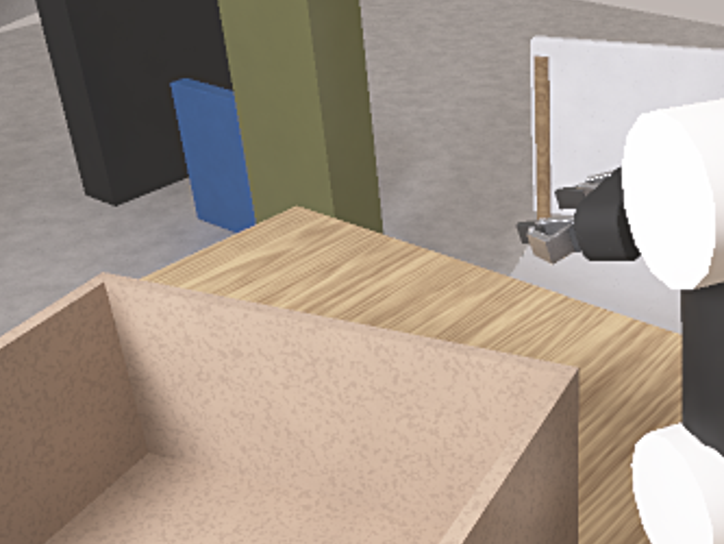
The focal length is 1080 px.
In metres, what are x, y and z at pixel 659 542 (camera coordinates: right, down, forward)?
(0.187, 0.172, 0.658)

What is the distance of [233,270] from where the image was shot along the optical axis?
127.8cm

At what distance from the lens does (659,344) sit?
3.447ft

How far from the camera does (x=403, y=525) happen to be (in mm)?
856

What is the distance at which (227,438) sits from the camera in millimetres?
924

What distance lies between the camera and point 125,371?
3.088 feet

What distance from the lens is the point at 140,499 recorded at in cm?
92.7

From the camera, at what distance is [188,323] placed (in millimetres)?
881

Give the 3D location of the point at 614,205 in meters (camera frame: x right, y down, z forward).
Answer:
(0.183, -0.049, 0.775)

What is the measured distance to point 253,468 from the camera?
0.926 m

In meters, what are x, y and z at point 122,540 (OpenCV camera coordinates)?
(-0.179, 0.208, 0.884)

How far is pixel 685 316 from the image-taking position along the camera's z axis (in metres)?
0.596
